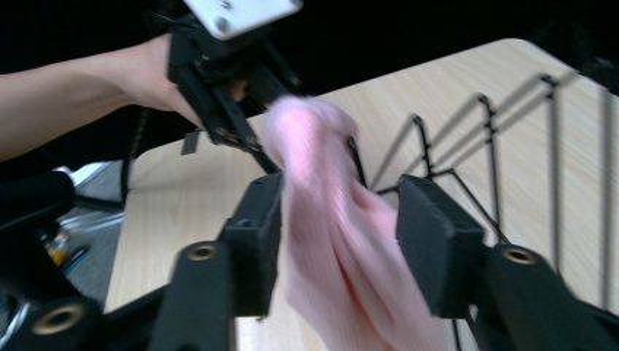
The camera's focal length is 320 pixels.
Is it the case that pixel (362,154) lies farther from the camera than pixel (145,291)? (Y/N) Y
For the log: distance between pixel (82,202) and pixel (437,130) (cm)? 143.9 cm
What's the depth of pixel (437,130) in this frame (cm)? 38.5 cm
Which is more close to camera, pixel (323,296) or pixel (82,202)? pixel (323,296)
